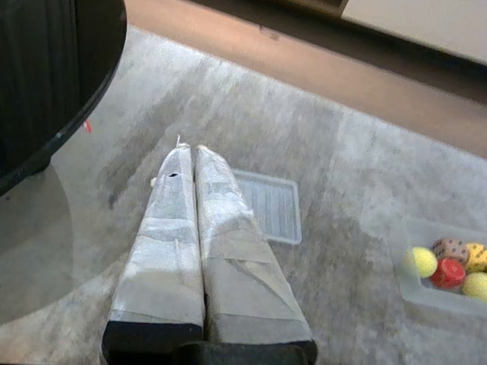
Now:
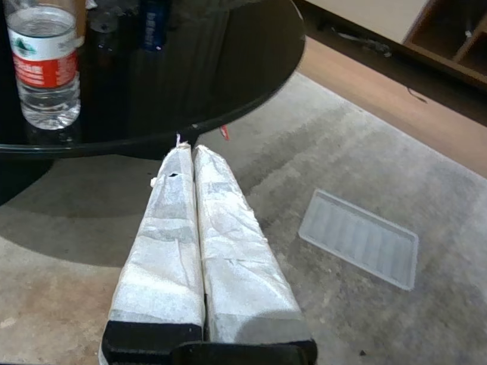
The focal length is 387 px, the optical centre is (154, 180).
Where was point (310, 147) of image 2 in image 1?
[178, 116]
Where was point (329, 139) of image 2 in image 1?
[196, 102]
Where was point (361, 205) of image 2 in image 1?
[239, 166]
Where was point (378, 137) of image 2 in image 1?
[242, 86]
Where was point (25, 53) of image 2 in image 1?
out of view
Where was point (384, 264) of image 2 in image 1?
[272, 223]
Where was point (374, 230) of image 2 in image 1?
[256, 189]
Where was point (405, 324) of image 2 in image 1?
[301, 280]
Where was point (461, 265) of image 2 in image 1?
[336, 200]
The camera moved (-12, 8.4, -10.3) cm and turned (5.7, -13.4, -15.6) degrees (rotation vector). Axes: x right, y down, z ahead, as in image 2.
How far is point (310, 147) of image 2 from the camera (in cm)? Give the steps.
Match in image 1: (178, 116)
Lens distortion: small
With the camera's turn undone = (178, 116) rotated by (-5.7, 13.4, 15.6) degrees = (282, 174)
Shift in x = 282 - 310 = -28 px
Pixels from centre = 282 - 154 = 128 px
Depth = (focal length * move right - pixels from centre * move ahead) / shift = (387 * (-12) - 128 * (-10.3)) / (-28) = (-4644 - (-1318.4)) / (-28) = -3325.6 / (-28) = 118.8 cm
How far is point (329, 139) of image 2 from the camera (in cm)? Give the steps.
Match in image 1: (196, 102)
Lens distortion: small
With the camera's turn undone = (196, 102) rotated by (-5.7, 13.4, 15.6) degrees = (305, 165)
Shift in y = 165 - 139 = 26 px
Pixels from centre = 165 - 180 = -15 px
Depth = (focal length * move down - pixels from centre * move ahead) / shift = (387 * 8.4 - (-15) * (-10.3)) / 26 = (3250.8 - 154.5) / 26 = 3096.3 / 26 = 119.1 cm
